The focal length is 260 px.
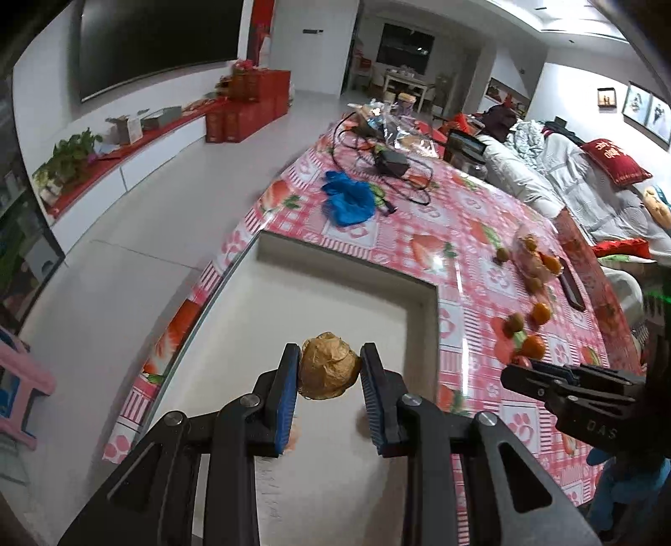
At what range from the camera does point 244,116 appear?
1710 millimetres

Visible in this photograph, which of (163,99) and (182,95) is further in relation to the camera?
(182,95)

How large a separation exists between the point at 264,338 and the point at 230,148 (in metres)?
1.965

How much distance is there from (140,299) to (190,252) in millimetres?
304

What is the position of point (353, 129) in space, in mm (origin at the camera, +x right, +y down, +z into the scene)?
(87, -564, 801)

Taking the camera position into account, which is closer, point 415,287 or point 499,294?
point 415,287

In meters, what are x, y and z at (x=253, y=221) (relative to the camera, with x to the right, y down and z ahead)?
(-0.095, -0.082, 0.308)

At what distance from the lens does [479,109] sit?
10.443 feet

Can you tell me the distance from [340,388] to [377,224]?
0.316 m

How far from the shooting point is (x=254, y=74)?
1.629 metres

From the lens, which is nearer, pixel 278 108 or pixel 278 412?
pixel 278 412

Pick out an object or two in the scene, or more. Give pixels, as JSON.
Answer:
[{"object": "red cushion", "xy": [614, 162]}, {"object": "potted plant", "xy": [69, 153]}, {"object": "low red-topped cabinet", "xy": [126, 147]}, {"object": "sofa", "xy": [588, 184]}, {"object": "big dark television", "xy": [155, 38]}]

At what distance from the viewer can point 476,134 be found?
201.4 cm

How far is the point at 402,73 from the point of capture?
393.7 cm

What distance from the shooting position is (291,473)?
16.0 centimetres

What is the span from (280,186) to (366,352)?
0.325 m

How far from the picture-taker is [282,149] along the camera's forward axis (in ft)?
5.799

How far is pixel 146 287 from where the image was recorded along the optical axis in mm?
853
